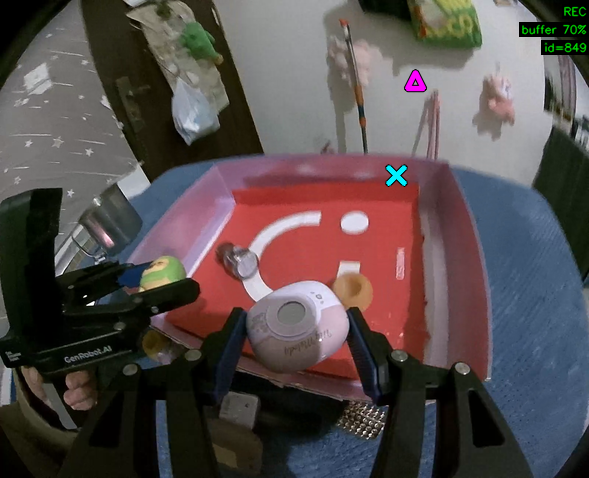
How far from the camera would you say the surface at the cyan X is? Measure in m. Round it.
~0.23 meters

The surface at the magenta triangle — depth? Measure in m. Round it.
~0.72 meters

